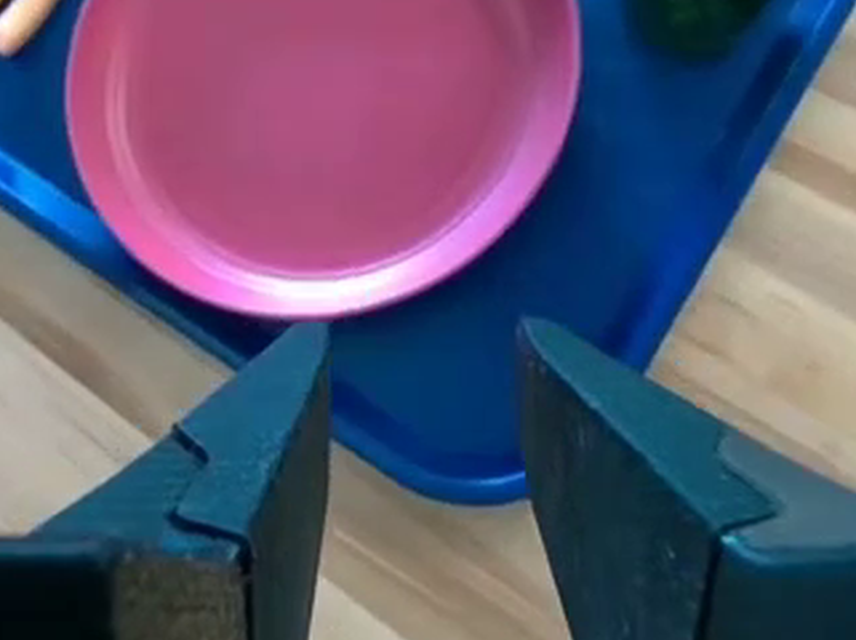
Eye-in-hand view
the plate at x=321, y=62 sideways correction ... 3 cm left
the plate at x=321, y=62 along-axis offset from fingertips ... 35 cm
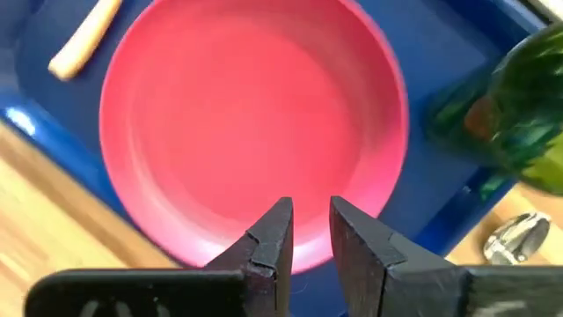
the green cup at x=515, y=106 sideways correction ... 11 cm right
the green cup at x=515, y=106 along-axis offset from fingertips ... 5 cm
